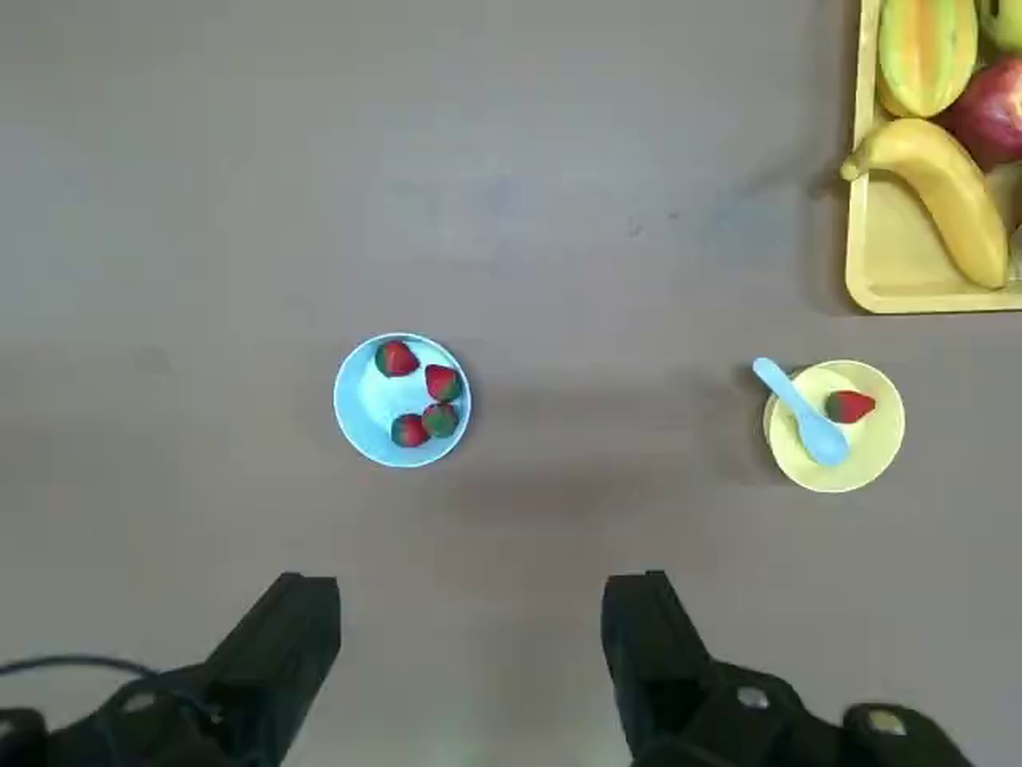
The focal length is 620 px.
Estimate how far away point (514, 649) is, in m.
0.63
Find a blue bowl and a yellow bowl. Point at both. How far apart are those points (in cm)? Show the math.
Blue bowl: at (403, 400), depth ~ 57.6 cm
Yellow bowl: at (835, 424), depth ~ 57.0 cm
Offset in the image plane ~ 40.2 cm
Depth offset = 57.6 - 57.0 = 0.6 cm
Straight-line distance = sqrt(offset in the image plane**2 + depth offset**2) = sqrt(40.2**2 + 0.6**2) = 40.2 cm
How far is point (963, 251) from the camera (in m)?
0.53
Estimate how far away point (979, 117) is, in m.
0.48
